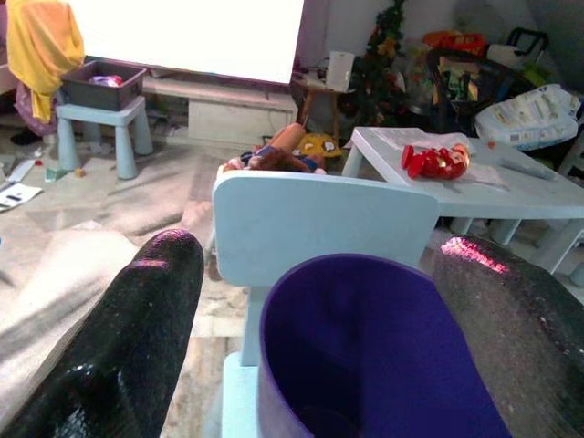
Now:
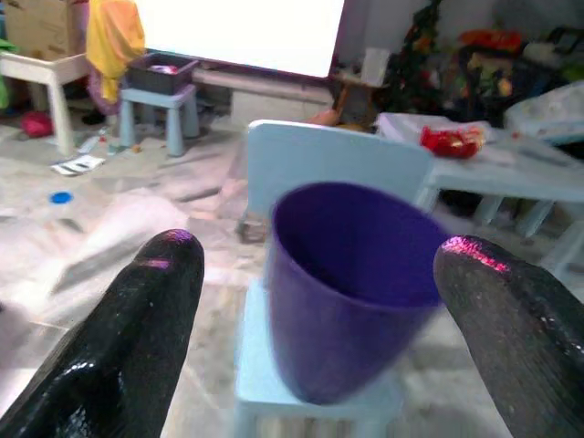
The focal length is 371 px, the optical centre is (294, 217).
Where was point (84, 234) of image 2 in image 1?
[17, 288]
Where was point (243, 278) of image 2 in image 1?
[215, 327]
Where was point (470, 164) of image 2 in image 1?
[458, 185]
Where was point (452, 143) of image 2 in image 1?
[438, 164]
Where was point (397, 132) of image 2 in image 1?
[375, 151]
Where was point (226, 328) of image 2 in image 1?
[199, 397]
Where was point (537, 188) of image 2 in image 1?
[527, 209]
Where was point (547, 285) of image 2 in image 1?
on the gripper
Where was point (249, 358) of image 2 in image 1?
out of view
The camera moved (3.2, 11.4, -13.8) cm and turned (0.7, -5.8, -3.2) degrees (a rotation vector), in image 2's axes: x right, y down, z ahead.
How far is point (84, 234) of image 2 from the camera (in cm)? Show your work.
In image 1: (17, 288)
Lens distortion: small
With the camera's turn undone = (17, 288) rotated by (-0.7, 5.8, 3.2) degrees = (68, 274)
Disparity in y = 274 - 234 = 40 px
Pixels from centre = 274 - 217 = 57 px
Depth = (focal length · move down - pixels from centre · move ahead) / disparity = (371 · 11.4 - 57 · (-13.8)) / 40 = (4229.4 - (-786.6)) / 40 = 5016 / 40 = 125.4 cm
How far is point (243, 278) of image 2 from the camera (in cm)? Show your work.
In image 1: (215, 327)
Lens distortion: small
With the camera's turn undone = (215, 327) rotated by (-0.7, 5.8, 3.2) degrees = (247, 327)
Disparity in y = 327 - 278 = 49 px
Pixels from centre = 327 - 217 = 110 px
Depth = (focal length · move down - pixels from centre · move ahead) / disparity = (371 · 11.4 - 110 · (-13.8)) / 49 = (4229.4 - (-1518)) / 49 = 5747.4 / 49 = 117.3 cm
